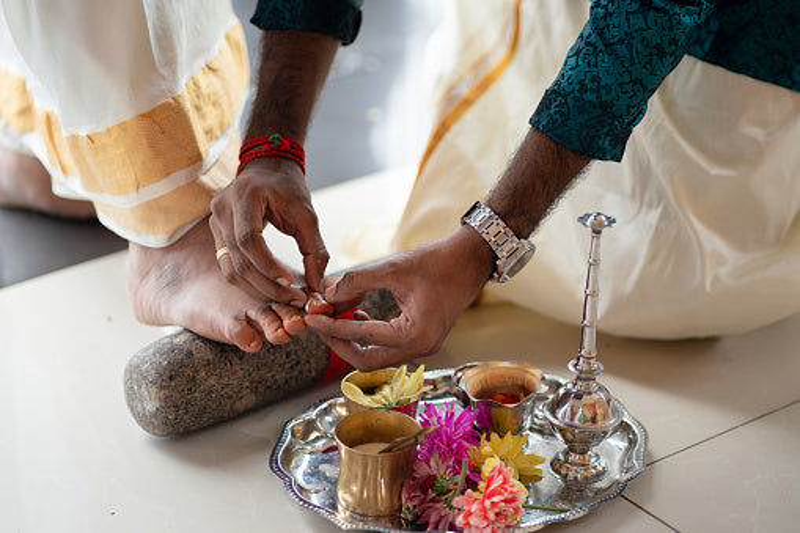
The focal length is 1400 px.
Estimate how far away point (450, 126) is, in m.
1.466
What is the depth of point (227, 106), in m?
1.420
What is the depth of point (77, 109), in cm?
130.6
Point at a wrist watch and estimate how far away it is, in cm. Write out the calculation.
Location: (499, 241)
Opposite edges: (473, 205), (521, 269)
Apparent size = √((521 − 473)² + (269 − 205)²) = 80 px
Physical size ≈ 6.7 cm
Depth = focal length × physical size ÷ apparent size = 1400 × 6.7 ÷ 80 = 117.2 cm
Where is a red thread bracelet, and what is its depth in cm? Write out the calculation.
Location: (271, 150)
Opposite edges: (239, 151), (304, 150)
Apparent size = √((304 − 239)² + (151 − 150)²) = 65 px
Physical size ≈ 6.0 cm
Depth = focal length × physical size ÷ apparent size = 1400 × 6.0 ÷ 65 = 129.2 cm
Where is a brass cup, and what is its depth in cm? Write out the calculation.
Location: (371, 467)
Opposite edges: (366, 514), (379, 409)
Apparent size = √((379 − 366)² + (514 − 409)²) = 106 px
Physical size ≈ 8.4 cm
Depth = focal length × physical size ÷ apparent size = 1400 × 8.4 ÷ 106 = 110.9 cm
